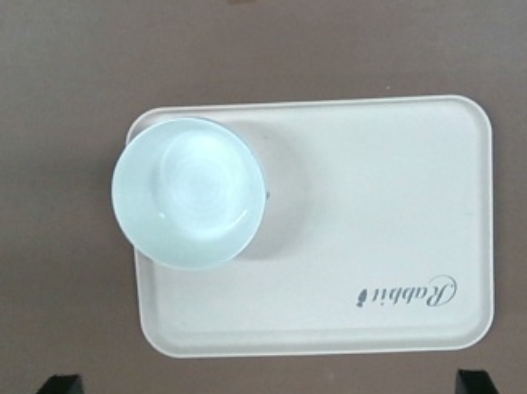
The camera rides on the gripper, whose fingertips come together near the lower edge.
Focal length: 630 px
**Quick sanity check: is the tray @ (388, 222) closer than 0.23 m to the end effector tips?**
Nope

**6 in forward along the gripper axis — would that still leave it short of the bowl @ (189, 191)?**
Yep

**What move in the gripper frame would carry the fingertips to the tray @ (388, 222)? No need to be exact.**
Measured from the fingertips in the end effector's frame, the tray @ (388, 222) lies 7 cm to the right, 3 cm down and 37 cm forward.

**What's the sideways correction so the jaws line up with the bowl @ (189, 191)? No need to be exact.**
For the bowl @ (189, 191): 9 cm to the left.

